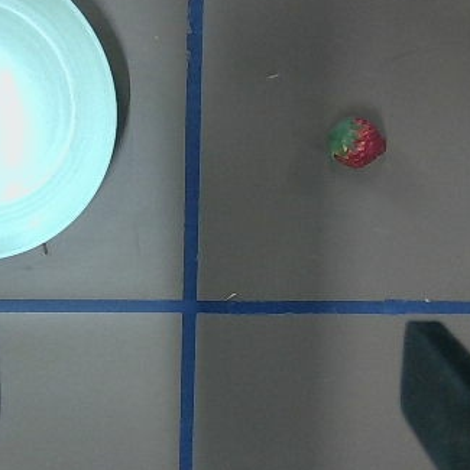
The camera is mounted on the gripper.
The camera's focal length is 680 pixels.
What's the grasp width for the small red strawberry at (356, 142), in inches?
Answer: Around 1.2 inches, I'd say.
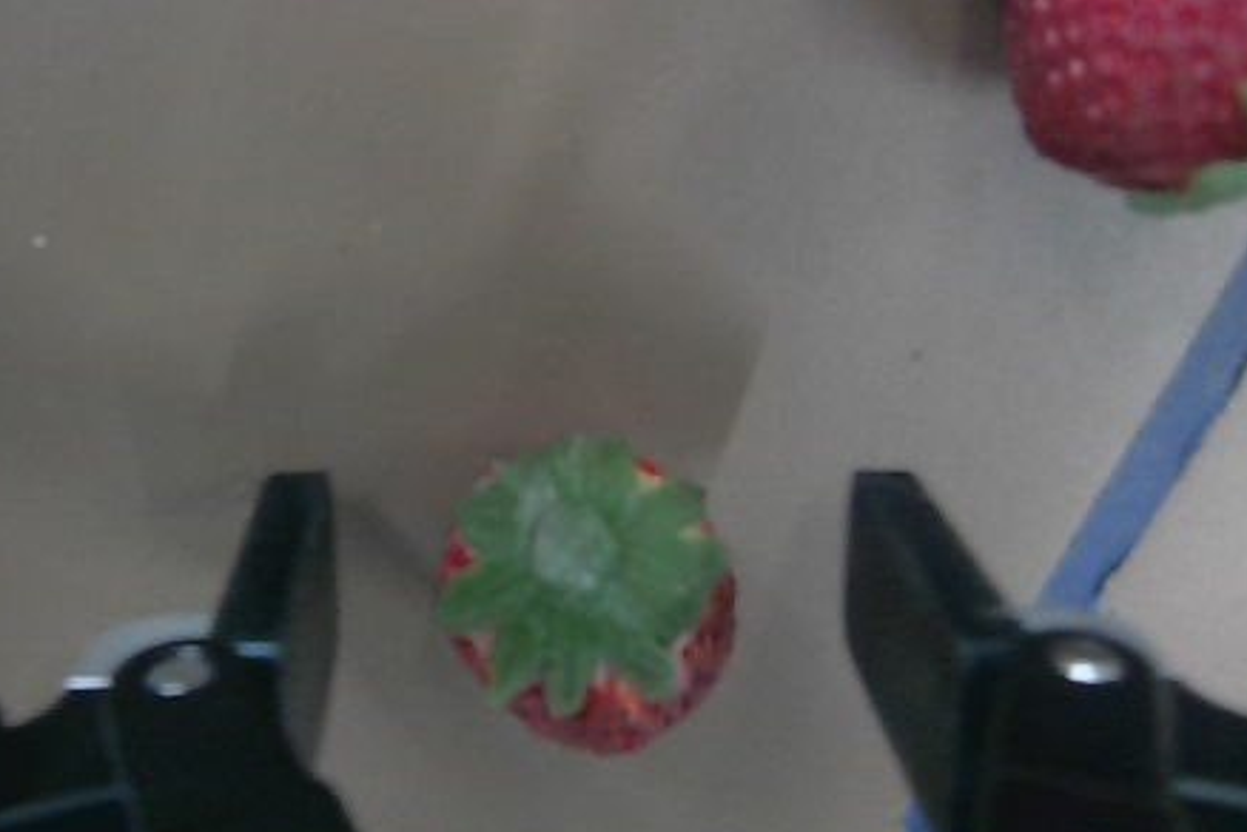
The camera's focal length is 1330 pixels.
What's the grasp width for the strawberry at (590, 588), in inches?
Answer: Around 1.1 inches, I'd say.
